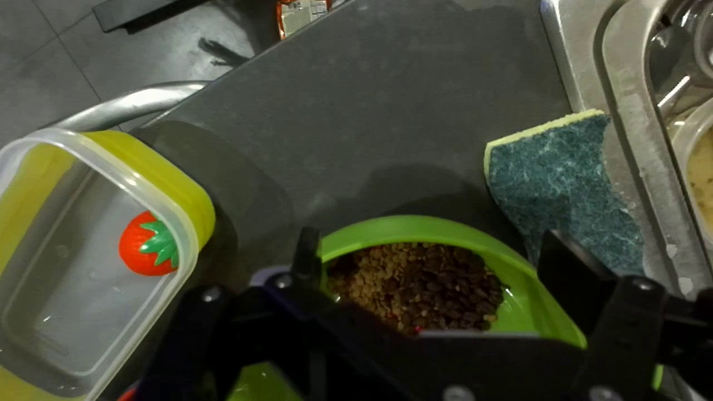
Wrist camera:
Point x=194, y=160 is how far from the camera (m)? 0.273 meters
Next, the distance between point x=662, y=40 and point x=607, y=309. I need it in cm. 31.4 centimeters
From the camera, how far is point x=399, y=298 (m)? 0.271 meters
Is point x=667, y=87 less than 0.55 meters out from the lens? Yes
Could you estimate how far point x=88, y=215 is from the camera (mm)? 291 millimeters
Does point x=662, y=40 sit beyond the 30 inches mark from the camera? No
